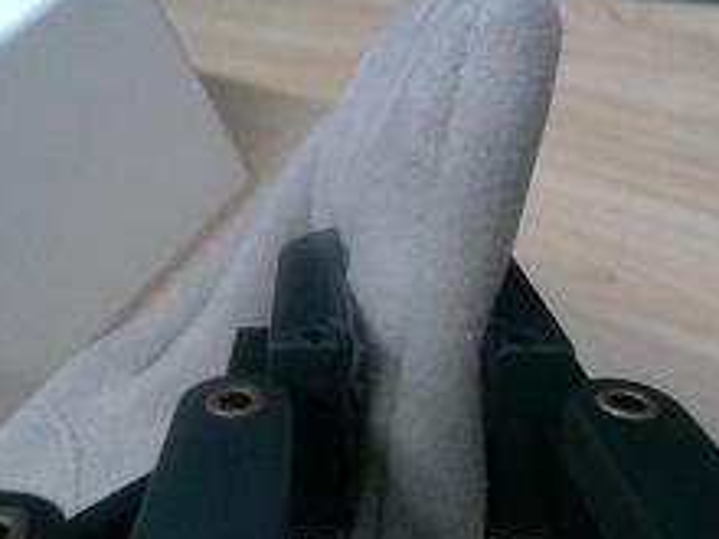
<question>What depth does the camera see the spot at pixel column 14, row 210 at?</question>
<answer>Approx. 11.2in</answer>
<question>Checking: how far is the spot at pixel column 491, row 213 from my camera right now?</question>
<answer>Approx. 3.2in</answer>
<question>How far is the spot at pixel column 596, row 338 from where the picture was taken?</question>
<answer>Approx. 10.8in</answer>
